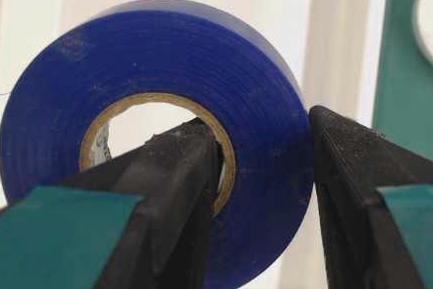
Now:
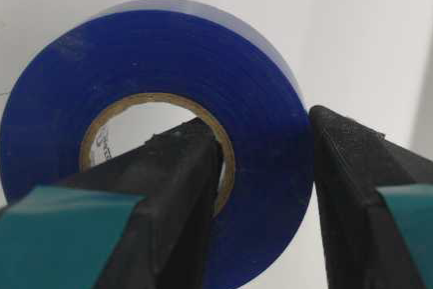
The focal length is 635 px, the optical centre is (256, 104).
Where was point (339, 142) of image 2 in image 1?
on the gripper
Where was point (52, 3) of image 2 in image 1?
hidden
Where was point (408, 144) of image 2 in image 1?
hidden
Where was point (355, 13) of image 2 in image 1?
hidden
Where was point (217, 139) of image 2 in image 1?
moved
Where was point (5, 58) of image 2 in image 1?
hidden
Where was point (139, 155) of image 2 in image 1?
on the gripper
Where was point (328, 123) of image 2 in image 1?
on the gripper
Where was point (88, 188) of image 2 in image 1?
on the gripper
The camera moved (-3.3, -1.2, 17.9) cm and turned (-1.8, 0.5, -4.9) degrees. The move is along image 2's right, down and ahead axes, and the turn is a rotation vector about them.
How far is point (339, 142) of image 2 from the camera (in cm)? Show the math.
Same point in image 1: it moves with the camera, so can't triangulate
Depth ≈ 12.4 cm
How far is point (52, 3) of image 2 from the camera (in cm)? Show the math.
Same point in image 1: hidden, so can't triangulate
Depth ≈ 22.6 cm
